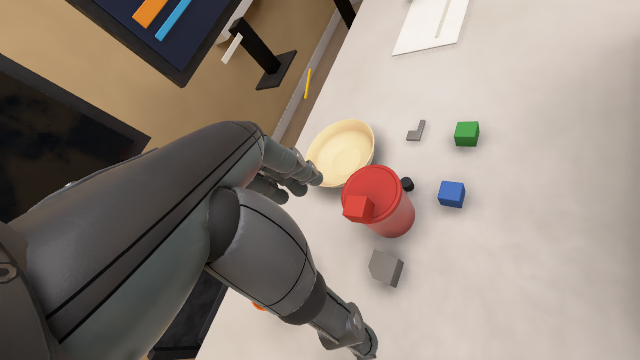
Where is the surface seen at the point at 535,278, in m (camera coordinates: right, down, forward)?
(0.283, 0.129, 0.329)

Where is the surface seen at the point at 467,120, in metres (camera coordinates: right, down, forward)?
(0.282, -0.114, 0.480)

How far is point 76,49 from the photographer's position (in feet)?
3.795

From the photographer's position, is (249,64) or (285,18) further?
(285,18)

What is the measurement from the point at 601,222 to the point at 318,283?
41.4cm

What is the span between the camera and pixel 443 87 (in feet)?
1.784

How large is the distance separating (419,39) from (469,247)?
53.4 centimetres

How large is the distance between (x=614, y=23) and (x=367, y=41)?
0.522 meters

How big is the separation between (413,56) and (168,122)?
141.3 centimetres

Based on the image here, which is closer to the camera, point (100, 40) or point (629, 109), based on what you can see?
point (629, 109)

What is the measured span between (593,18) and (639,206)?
0.352m

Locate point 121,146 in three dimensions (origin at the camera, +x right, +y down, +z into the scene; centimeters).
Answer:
(-51.8, -8.7, 65.4)

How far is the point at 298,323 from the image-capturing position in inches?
4.34

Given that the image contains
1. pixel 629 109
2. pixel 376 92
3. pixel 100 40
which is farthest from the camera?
pixel 100 40

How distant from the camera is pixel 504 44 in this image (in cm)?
51.1

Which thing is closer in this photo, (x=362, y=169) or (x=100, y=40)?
(x=362, y=169)

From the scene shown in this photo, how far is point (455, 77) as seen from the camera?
1.767 ft

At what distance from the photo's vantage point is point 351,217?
1.186 ft

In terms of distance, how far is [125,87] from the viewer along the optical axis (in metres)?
1.309

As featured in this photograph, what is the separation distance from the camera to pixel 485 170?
0.422m

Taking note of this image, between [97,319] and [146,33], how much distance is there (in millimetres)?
853

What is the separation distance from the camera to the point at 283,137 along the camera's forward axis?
212.3 cm

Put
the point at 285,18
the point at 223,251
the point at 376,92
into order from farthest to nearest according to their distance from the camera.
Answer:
the point at 285,18, the point at 376,92, the point at 223,251
